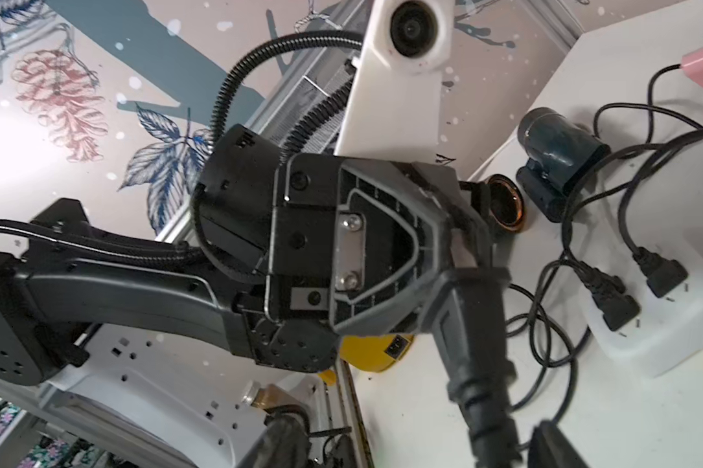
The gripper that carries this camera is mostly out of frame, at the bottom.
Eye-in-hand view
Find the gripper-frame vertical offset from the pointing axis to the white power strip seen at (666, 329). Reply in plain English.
The up/down offset of the white power strip seen at (666, 329) from the tool axis, in gripper coordinates, is 13.1 centimeters down.
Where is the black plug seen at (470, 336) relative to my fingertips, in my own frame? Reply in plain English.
The fingertips need to go 1.3 centimeters right, 1.8 centimeters up and 1.2 centimeters forward.
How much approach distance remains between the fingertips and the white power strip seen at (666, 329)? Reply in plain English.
17.7 centimeters from the fingertips.
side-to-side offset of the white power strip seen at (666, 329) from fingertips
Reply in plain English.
18.1 centimeters right.
